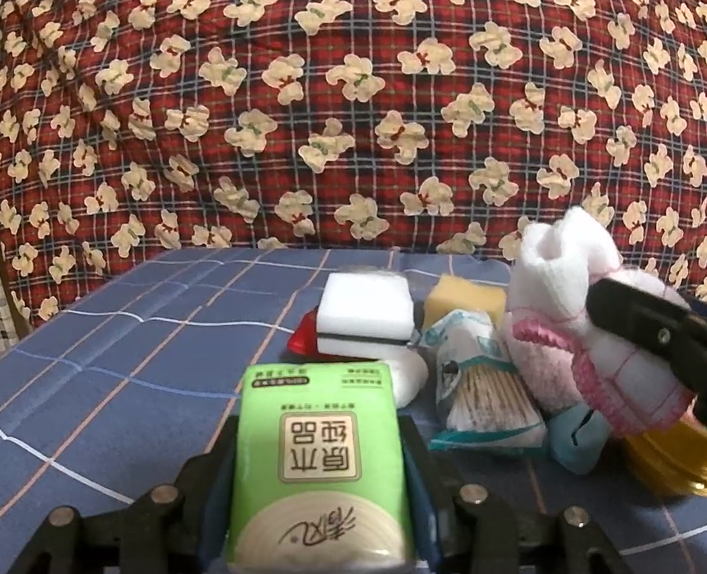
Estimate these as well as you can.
Question: The blue checked tablecloth at [63, 391] is how far from the camera? Reply in plain English.
Answer: I'd say 19 centimetres.

Question: Does the white foam sponge block at [368, 305] sit beyond the 30 centimetres mark from the camera?
Answer: Nope

Question: More than 20 centimetres between the camera and the yellow sponge at [466, 299]?
Answer: Yep

Question: In this picture, how far from the camera is the point at [146, 422]? Reply in plain English.
Answer: Somewhere near 18 centimetres.

Question: How far is the white foam sponge block at [368, 305] located from the point at [489, 364]? Reply in plain English.
Answer: Approximately 8 centimetres.

Question: In terms of depth, which comes first from the camera: the point at [175, 187] or the point at [489, 364]? Reply in plain English.
Answer: The point at [489, 364].

Question: Give me the direct distance from the yellow sponge at [466, 299] to the blue checked tablecloth at [63, 391]. Reply in plain English.
Answer: Roughly 32 centimetres.

Question: How far back from the point at [544, 510] is the point at [555, 167] along the optical axis? Reply in plain English.
Answer: Something like 32 centimetres.

